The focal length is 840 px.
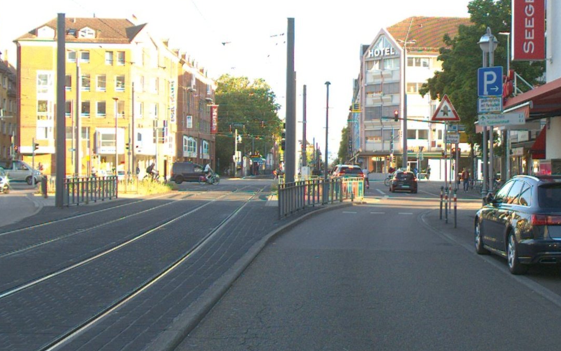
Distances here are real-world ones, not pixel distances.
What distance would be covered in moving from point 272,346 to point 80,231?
1336cm

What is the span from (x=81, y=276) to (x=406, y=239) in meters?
8.86

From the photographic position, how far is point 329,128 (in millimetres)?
33156

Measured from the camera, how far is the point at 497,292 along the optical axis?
34.7 feet

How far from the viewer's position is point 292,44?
3009cm

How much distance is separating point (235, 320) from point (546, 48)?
2069cm

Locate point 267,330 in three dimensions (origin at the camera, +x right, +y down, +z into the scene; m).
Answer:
(-0.12, 1.43, 8.20)

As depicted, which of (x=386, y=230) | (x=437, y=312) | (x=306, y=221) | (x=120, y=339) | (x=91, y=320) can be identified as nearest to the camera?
(x=120, y=339)

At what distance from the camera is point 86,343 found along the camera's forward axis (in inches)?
286

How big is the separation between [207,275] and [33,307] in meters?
2.97

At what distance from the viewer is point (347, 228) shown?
22.0 meters

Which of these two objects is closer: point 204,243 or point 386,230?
point 204,243

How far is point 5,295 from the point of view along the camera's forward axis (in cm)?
1011

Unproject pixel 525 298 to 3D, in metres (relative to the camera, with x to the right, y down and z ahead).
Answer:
(3.02, 1.44, 10.19)

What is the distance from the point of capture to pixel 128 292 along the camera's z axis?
1017 cm

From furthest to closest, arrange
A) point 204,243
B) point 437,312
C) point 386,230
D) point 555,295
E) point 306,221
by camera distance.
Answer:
point 306,221, point 386,230, point 204,243, point 555,295, point 437,312

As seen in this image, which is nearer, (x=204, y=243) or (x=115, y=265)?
(x=115, y=265)

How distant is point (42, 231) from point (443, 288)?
11.5 meters

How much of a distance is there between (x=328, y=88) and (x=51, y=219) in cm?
1326

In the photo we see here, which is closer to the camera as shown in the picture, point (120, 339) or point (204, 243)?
point (120, 339)

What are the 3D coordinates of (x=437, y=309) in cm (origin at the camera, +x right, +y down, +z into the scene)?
(175, 143, 931)

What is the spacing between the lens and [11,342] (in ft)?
24.0

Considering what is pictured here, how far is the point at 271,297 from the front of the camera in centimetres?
1027
